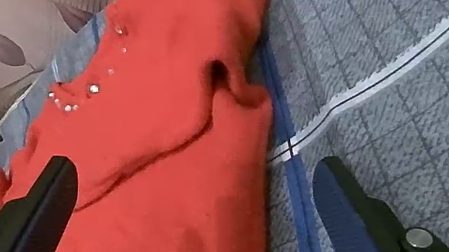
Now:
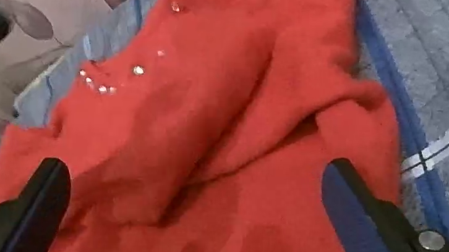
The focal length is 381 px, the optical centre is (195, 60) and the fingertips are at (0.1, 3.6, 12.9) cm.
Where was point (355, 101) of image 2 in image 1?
[240, 103]
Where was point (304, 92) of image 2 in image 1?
[207, 98]
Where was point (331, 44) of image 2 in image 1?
[231, 53]
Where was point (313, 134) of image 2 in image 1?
[209, 133]
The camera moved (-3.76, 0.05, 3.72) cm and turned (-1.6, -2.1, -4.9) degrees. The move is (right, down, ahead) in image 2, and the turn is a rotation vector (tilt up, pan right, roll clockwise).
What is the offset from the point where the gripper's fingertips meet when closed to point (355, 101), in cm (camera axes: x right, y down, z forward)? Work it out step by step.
In image 1: (240, 103)
Lens distortion: too large to triangulate
Depth by eye: about 13.3 cm
Right of the camera: about 6.0 cm
Down from the camera: about 1.5 cm
Offset = (right, down, depth) - fingertips = (6.0, 1.5, 13.3) - (0.1, 3.6, 12.9) = (5.9, -2.1, 0.4) cm
Between the fingers? no
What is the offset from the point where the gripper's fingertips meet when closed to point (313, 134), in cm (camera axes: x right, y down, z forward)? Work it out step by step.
In image 1: (209, 133)
Lens distortion: small
Corrected for the turn = (209, 133) rotated by (1.6, 2.1, 4.9) degrees = (217, 124)
Shift in x = 217 - 313 = -96 px
Pixels from centre = 217 - 195 = 22 px
Depth = (focal length * move right - pixels from centre * move ahead) / shift = (381 * (-3.76) - 22 * 3.72) / (-96) = (-1432.56 - 81.84) / (-96) = -1514.4 / (-96) = 15.8 cm
Right of the camera: about 5.1 cm
Down from the camera: about 3.2 cm
Offset = (right, down, depth) - fingertips = (5.1, 3.2, 15.8) - (0.1, 3.6, 12.9) = (5.0, -0.4, 2.9) cm
Between the fingers? no
